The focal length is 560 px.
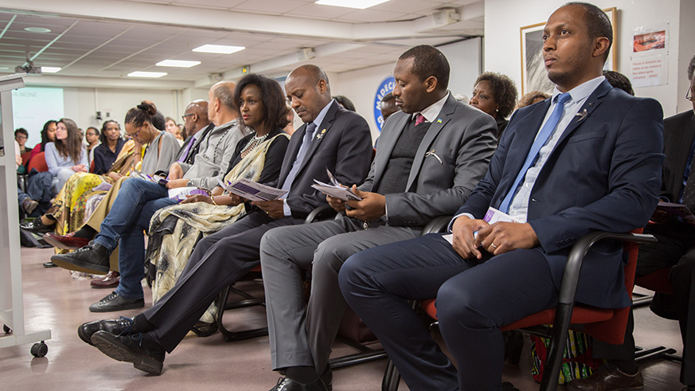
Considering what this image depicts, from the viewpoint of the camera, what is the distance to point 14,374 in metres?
2.49

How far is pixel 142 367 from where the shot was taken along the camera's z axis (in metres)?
2.34

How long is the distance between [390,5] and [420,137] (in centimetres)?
687

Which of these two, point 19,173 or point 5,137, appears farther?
point 19,173

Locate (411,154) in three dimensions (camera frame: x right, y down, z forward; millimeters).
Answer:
(274, -172, 2377)

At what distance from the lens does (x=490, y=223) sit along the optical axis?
1869 millimetres

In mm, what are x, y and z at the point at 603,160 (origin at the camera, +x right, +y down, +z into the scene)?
(768, -105, 1684)

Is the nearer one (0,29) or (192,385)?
(192,385)

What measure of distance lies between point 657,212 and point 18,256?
2.82 m

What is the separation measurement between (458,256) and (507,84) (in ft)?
7.12

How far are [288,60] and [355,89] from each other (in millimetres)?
2127

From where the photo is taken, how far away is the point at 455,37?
1030 centimetres

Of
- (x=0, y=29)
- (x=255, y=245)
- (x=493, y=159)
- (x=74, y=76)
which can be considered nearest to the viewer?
(x=493, y=159)

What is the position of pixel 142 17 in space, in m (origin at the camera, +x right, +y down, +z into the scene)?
(-3.19, -2.75, 8.70)

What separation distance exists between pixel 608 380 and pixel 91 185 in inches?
171

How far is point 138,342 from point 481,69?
8.77 m

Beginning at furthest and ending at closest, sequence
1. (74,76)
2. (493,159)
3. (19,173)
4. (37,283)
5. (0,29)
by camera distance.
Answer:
(74,76) → (0,29) → (19,173) → (37,283) → (493,159)

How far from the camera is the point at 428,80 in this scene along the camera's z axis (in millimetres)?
2381

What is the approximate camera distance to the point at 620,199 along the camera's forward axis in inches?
62.8

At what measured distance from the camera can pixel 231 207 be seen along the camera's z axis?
10.4ft

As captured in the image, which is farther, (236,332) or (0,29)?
(0,29)

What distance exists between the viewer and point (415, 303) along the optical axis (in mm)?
1884

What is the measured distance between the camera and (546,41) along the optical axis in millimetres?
1846
